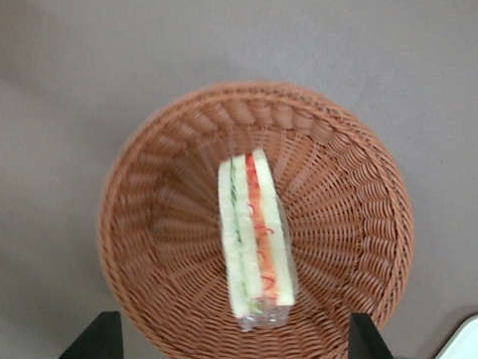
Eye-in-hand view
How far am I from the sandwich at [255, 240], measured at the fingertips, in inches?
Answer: 5.8 in
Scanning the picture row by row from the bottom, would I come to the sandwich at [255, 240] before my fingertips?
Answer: no
